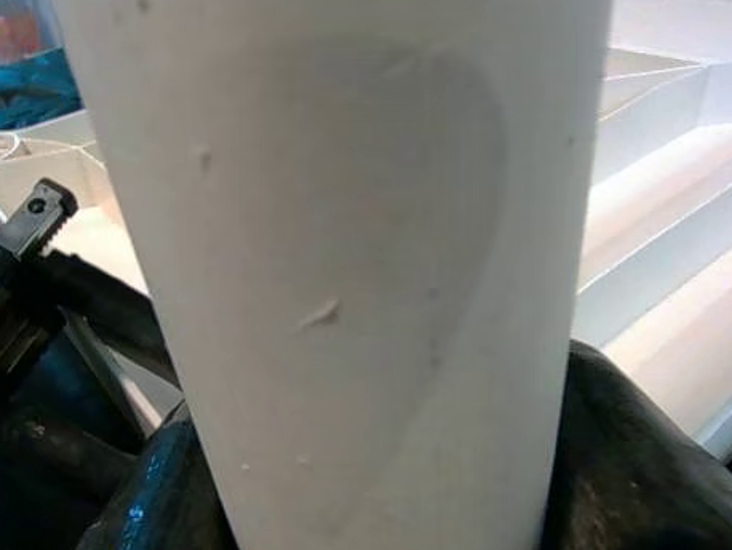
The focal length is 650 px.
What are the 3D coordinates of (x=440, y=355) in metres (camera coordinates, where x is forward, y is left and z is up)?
(0.053, -0.006, -0.007)

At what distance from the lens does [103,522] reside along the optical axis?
5.9 centimetres

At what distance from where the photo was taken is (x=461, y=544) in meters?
0.060

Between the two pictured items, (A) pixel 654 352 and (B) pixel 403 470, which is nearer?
(B) pixel 403 470

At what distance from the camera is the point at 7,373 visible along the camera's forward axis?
0.153 metres

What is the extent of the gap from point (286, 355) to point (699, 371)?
156 millimetres

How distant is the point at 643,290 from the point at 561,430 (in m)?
0.152

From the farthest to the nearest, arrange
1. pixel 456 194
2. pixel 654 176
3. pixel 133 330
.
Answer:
pixel 654 176 > pixel 133 330 > pixel 456 194

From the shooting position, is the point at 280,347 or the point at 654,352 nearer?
the point at 280,347

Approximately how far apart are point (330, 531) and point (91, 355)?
13.0 centimetres

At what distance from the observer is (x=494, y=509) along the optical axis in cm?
6.1

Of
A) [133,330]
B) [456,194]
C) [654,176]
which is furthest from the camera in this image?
[654,176]

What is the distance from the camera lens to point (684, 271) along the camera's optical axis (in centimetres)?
22.0

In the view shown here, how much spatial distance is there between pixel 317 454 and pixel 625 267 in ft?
0.548

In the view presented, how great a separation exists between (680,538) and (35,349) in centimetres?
15.4

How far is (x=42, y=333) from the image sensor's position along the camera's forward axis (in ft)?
0.529

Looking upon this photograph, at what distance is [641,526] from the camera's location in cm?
5.8

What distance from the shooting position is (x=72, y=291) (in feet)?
0.507

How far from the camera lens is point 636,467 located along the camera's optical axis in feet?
0.200

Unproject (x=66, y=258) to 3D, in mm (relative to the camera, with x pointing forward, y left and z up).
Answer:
(158, 76, 4)

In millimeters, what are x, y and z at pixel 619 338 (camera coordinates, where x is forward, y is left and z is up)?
(193, -73, -19)

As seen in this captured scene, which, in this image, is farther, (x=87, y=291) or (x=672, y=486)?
(x=87, y=291)

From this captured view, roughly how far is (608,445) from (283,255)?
0.121ft
